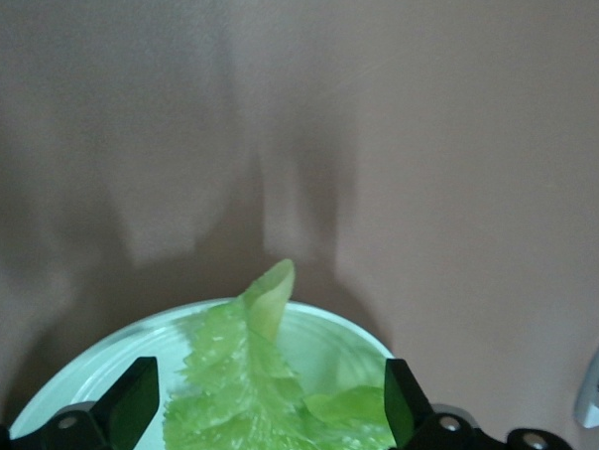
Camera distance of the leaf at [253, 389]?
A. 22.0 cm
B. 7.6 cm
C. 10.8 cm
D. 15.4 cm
D.
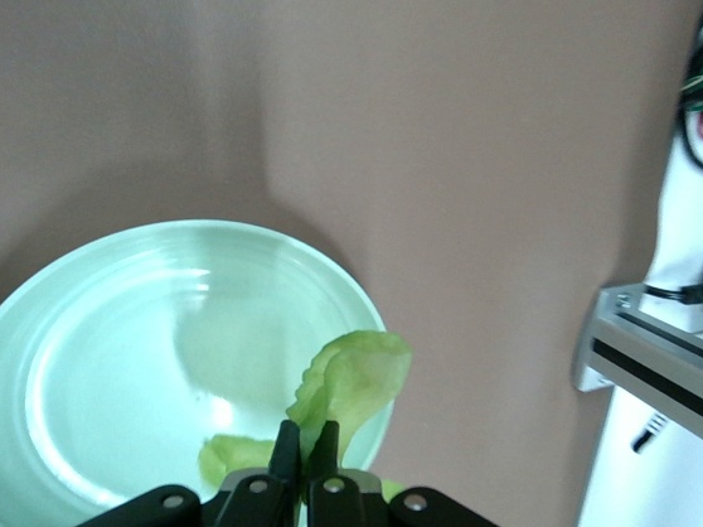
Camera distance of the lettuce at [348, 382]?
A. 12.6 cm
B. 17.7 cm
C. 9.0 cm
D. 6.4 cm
B.
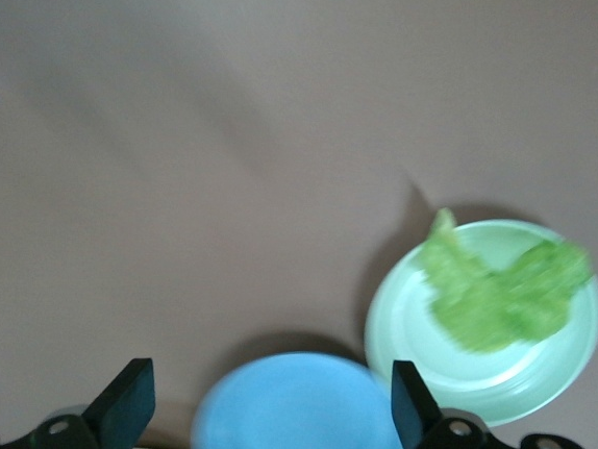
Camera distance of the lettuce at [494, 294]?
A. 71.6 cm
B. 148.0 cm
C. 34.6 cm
C.
